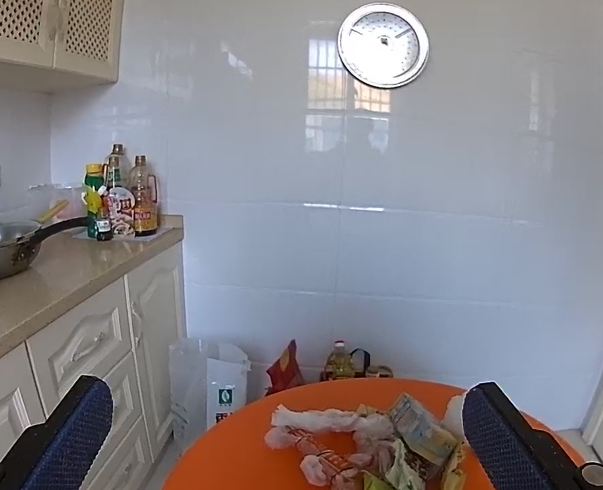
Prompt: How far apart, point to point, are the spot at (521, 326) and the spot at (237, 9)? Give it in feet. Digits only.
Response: 5

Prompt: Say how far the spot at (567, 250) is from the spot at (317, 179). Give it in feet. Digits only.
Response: 3

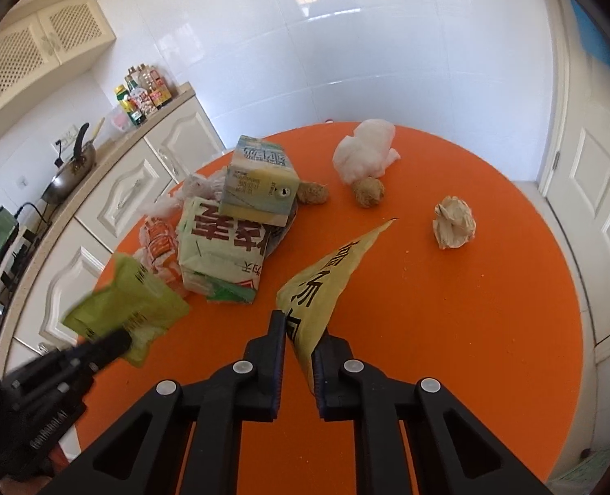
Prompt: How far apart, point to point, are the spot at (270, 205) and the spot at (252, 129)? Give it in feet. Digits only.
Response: 4

